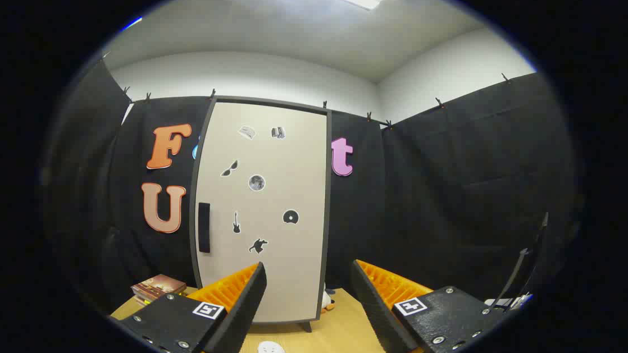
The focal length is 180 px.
[request] Estimate the distance between the camera and the cabinet near x=264, y=214.
[reply] 45.2 centimetres
[request] Which of these is closer to the viewer: the dark handle near x=204, y=227 or the surface at x=422, y=104?
[reply] the dark handle near x=204, y=227
[request] What's the depth of the surface at x=392, y=218 in this frame?
[reply] 109.1 centimetres
